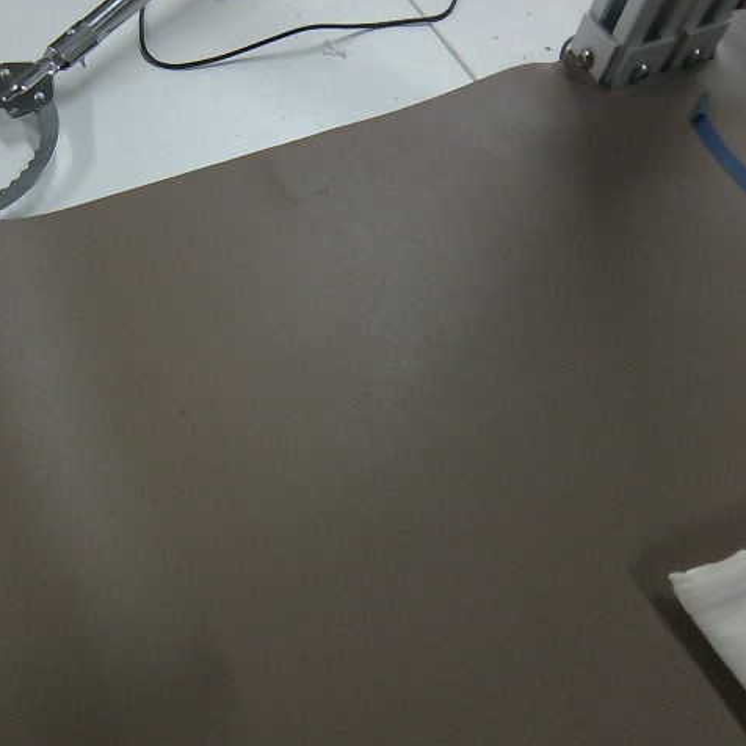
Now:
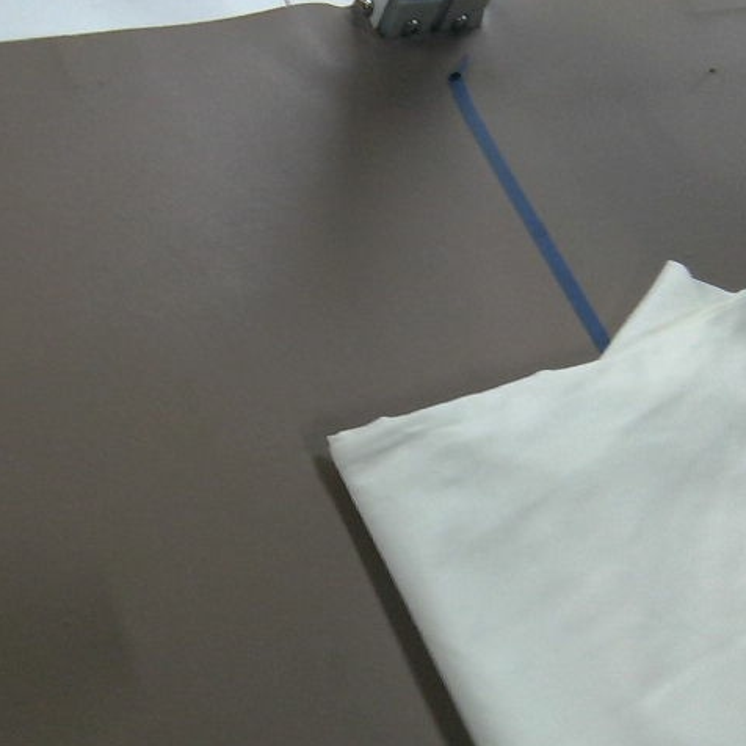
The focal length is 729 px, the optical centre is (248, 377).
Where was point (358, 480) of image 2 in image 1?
[720, 629]
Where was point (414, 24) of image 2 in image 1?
[643, 69]
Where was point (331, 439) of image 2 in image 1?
[675, 579]
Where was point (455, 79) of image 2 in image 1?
[699, 121]
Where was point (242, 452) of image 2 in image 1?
[563, 600]
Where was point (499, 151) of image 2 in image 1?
out of view
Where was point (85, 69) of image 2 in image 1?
[299, 179]
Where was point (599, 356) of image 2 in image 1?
out of view
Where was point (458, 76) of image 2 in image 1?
[702, 117]
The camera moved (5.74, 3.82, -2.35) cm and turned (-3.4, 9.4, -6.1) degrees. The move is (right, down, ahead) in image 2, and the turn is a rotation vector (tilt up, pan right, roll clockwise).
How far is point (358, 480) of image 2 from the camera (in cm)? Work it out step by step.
In image 1: (720, 629)
Lens distortion: small
Without the rotation = (720, 629) rotated by (3.4, -9.4, 6.1) degrees = (535, 601)
Disparity in x = 535 - 358 = 177 px
Pixels from centre = 535 - 248 = 287 px
Depth = (focal length · move right - pixels from centre · move ahead) / disparity = (729 · 5.74 - 287 · (-2.35)) / 177 = (4184.46 - (-674.45)) / 177 = 4858.91 / 177 = 27.5 cm
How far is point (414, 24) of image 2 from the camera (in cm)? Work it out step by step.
In image 1: (643, 69)
Lens distortion: small
Without the rotation = (643, 69) rotated by (3.4, -9.4, 6.1) degrees = (538, 78)
Disparity in x = 538 - 414 = 124 px
Pixels from centre = 538 - 248 = 290 px
Depth = (focal length · move right - pixels from centre · move ahead) / disparity = (729 · 5.74 - 290 · (-2.35)) / 124 = (4184.46 - (-681.5)) / 124 = 4865.96 / 124 = 39.2 cm
